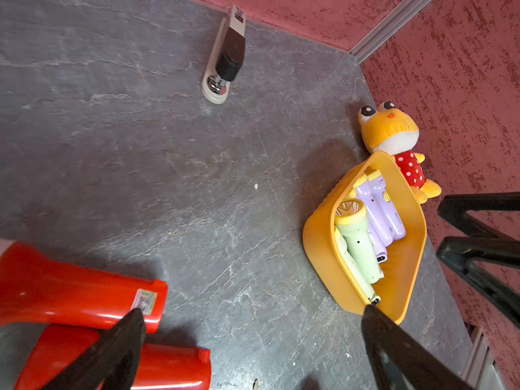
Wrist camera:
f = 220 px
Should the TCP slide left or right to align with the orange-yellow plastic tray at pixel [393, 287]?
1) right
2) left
1) right
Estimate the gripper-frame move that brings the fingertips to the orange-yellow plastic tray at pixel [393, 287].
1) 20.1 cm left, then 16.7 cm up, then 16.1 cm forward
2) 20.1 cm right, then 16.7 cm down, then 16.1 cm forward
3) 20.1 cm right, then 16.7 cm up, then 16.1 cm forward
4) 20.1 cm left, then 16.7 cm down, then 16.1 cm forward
2) 20.1 cm right, then 16.7 cm down, then 16.1 cm forward
